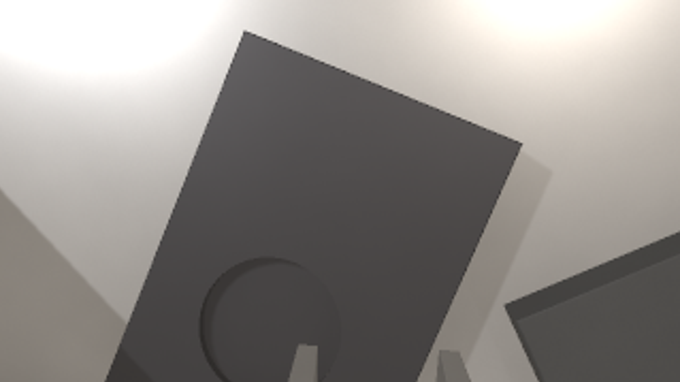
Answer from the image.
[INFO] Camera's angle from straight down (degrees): 7
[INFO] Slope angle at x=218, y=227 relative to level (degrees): 0
